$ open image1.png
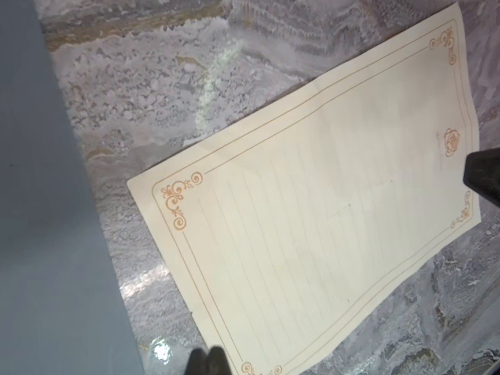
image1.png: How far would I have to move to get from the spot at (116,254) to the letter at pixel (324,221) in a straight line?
Around 114 mm
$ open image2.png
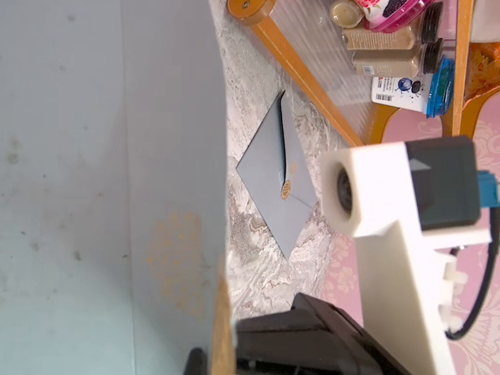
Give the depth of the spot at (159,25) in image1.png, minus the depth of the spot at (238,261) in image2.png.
-258 mm
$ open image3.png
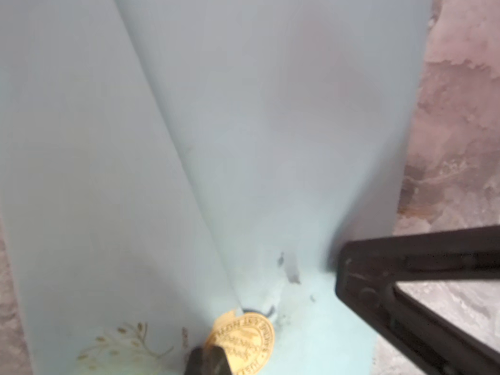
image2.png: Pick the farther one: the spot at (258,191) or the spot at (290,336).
The spot at (258,191)
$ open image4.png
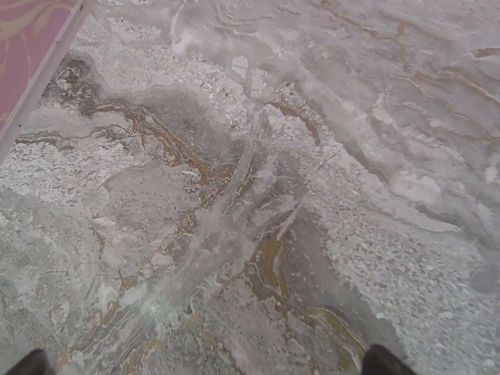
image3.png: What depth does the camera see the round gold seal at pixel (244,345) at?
Around 103 mm
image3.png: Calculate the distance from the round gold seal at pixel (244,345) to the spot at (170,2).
Around 92 mm
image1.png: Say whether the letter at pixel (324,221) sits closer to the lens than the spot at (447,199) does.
Yes
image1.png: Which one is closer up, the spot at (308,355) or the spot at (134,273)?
The spot at (134,273)
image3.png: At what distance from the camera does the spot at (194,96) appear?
Around 74 mm
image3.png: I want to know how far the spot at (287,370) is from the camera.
Around 115 mm
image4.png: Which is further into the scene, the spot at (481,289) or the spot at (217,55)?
The spot at (217,55)
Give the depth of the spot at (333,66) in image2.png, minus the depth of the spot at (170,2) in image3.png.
383 mm
